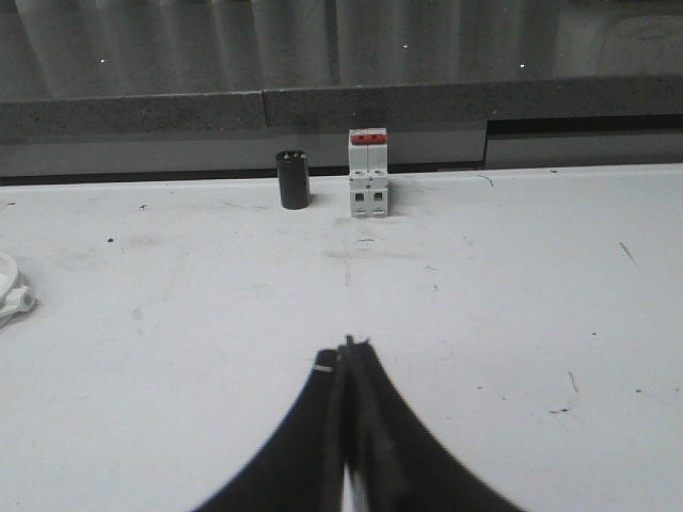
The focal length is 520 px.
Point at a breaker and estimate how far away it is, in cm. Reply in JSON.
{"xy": [368, 174], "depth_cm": 47.3}
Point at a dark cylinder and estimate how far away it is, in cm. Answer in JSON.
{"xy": [291, 178], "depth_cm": 50.2}
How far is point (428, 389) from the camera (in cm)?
31.6
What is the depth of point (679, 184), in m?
0.514
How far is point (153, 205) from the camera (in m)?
0.544
